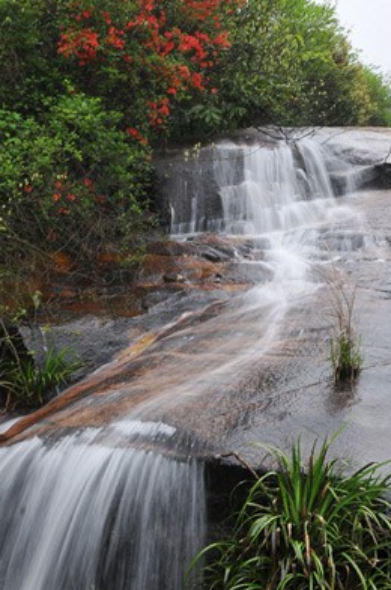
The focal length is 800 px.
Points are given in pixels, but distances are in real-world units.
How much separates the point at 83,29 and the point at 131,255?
9.36 ft

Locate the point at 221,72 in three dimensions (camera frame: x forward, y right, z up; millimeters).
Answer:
(12499, 378, 3329)

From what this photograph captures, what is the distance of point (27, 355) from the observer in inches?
305

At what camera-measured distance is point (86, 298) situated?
918 centimetres

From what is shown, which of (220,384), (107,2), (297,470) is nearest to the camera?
(297,470)

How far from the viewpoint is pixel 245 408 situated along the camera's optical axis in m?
5.55

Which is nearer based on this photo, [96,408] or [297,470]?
[297,470]

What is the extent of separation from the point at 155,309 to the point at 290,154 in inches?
189

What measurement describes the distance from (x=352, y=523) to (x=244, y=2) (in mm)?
9391

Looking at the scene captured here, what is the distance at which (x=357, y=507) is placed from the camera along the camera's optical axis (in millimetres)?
4305

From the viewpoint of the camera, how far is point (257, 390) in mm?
5880

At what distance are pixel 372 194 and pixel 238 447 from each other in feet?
26.6

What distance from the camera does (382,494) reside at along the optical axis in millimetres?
4435

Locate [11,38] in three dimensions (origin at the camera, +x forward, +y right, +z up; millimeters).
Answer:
(9634, -2190, 3020)

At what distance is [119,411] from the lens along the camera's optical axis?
5940 millimetres

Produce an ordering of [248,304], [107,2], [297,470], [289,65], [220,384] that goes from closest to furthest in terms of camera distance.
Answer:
[297,470]
[220,384]
[248,304]
[107,2]
[289,65]

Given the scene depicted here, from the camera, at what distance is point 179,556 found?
4779mm

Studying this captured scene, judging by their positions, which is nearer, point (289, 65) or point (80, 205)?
point (80, 205)

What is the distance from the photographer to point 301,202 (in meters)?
12.0

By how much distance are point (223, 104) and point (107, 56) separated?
267 centimetres

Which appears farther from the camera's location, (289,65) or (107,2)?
(289,65)

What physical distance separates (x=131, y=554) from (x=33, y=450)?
4.14 ft

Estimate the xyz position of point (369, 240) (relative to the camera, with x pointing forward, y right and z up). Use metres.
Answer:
(10.58, 2.22, 0.69)
